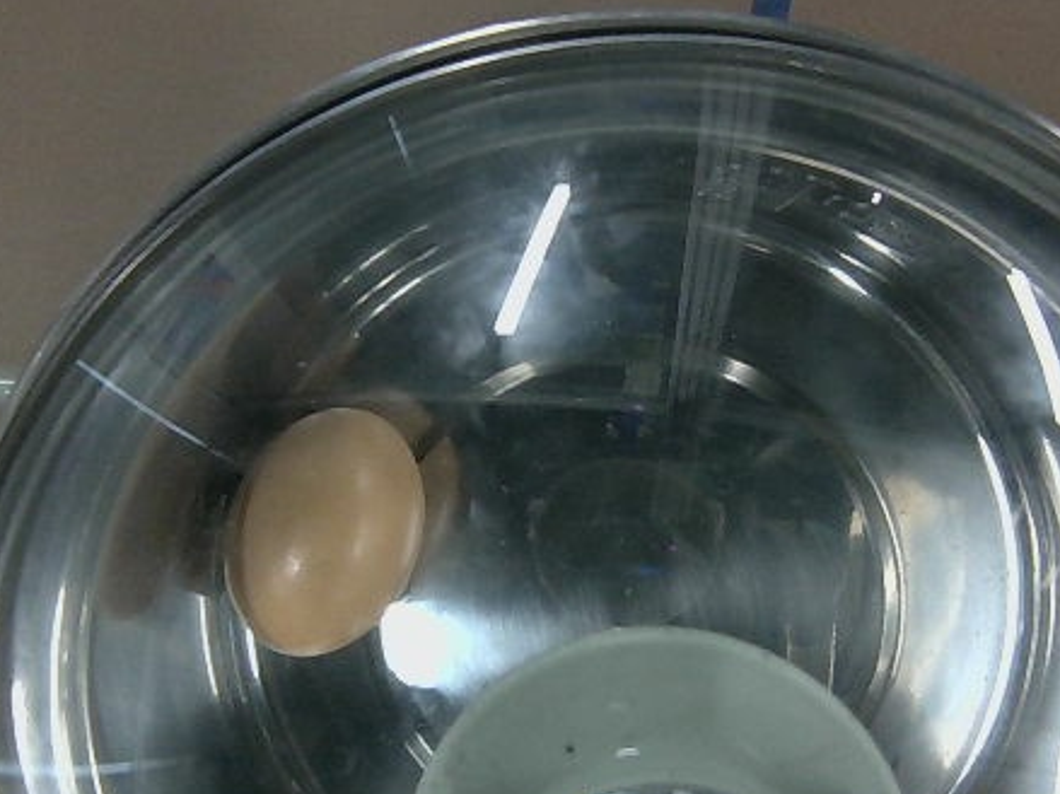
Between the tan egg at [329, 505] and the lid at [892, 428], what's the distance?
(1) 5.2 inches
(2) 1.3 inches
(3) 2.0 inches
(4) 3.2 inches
(1)

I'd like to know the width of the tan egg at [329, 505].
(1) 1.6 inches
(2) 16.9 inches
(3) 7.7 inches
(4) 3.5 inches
(1)

